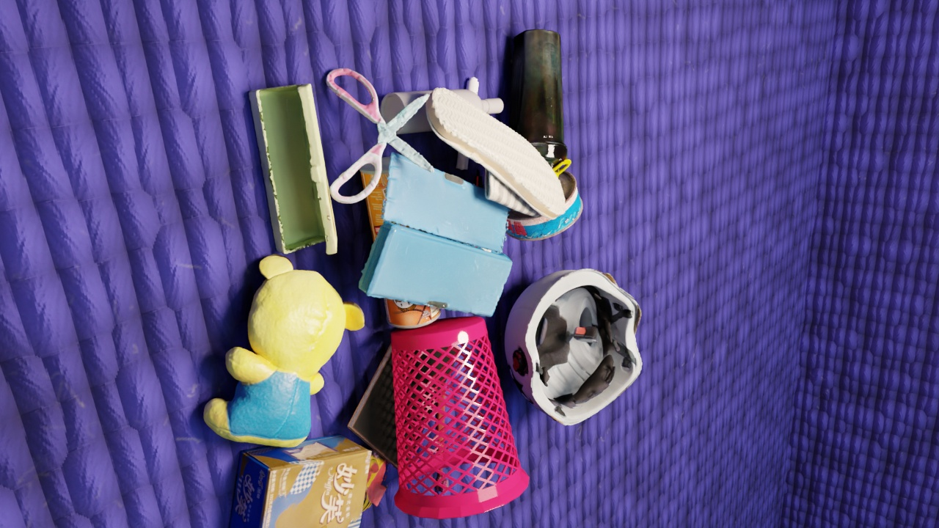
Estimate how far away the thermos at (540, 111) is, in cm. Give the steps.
Edges: (546, 30), (559, 175)
Physical size parallel to the image plane: about 22.1 cm
Size in the image = sqrt((559 - 546)^2 + (175 - 30)^2) = 146 px
Focal length: about 670 px
Depth = focal length * physical size / size in the image = 670 * 22.1 / 146 = 101.4 cm
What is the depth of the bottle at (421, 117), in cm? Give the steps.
Edges: (381, 115), (501, 106)
Physical size parallel to the image plane: about 16.3 cm
Size in the image = sqrt((501 - 381)^2 + (115 - 106)^2) = 120 px
Depth = focal length * physical size / size in the image = 670 * 16.3 / 120 = 91.0 cm
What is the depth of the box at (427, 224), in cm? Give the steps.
Edges: (446, 173), (413, 304)
Physical size parallel to the image plane: about 17.2 cm
Size in the image = sqrt((446 - 413)^2 + (304 - 173)^2) = 135 px
Depth = focal length * physical size / size in the image = 670 * 17.2 / 135 = 85.4 cm
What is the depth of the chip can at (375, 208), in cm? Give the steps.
Edges: (364, 165), (419, 327)
Physical size parallel to the image plane: about 22.4 cm
Size in the image = sqrt((419 - 364)^2 + (327 - 165)^2) = 171 px
Depth = focal length * physical size / size in the image = 670 * 22.4 / 171 = 87.8 cm
